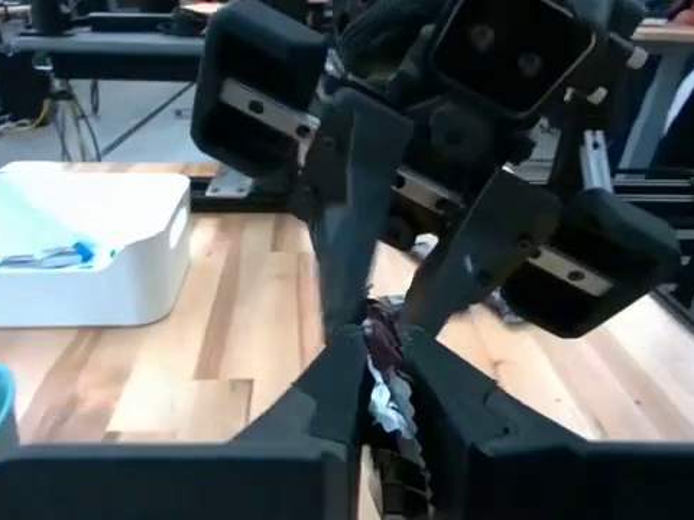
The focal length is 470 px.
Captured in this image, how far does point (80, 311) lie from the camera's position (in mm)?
355

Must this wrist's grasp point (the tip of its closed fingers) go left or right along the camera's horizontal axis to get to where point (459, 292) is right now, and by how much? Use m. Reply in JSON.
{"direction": "right", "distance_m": 0.026}

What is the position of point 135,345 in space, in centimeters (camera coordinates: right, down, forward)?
(-16.2, 6.6, 35.2)

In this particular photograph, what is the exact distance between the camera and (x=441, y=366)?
83mm

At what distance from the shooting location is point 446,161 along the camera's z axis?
176 mm

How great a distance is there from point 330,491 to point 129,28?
3.647ft

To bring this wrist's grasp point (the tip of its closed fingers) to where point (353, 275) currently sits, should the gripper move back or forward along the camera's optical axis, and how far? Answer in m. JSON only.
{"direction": "forward", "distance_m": 0.023}

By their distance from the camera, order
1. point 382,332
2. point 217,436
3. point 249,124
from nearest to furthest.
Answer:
point 382,332
point 249,124
point 217,436

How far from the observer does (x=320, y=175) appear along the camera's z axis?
17.0cm

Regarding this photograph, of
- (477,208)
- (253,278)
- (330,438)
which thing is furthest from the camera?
(253,278)

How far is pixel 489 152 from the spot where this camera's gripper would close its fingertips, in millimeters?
98

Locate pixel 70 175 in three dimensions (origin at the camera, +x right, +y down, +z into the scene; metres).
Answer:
(-0.263, -0.080, 0.435)

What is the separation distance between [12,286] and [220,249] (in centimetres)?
19.1

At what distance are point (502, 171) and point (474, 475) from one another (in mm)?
116

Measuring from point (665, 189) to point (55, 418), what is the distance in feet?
2.405

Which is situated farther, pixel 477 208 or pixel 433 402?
pixel 477 208

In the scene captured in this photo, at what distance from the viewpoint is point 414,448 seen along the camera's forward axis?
0.079 meters

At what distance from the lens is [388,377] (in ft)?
0.292

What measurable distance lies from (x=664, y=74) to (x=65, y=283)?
232.3 centimetres

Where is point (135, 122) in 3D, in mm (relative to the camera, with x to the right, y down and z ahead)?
(-1696, -1102, 3693)

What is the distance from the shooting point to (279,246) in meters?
0.497

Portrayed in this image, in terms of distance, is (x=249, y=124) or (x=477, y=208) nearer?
(x=477, y=208)

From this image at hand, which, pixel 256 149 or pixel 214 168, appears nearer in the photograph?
pixel 256 149

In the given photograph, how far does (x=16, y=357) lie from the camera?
0.333 metres

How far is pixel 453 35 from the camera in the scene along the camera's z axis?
0.154 metres

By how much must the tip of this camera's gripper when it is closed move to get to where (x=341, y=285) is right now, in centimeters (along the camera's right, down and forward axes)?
(-0.9, -1.3, 2.1)

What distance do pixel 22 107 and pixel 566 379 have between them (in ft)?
15.101
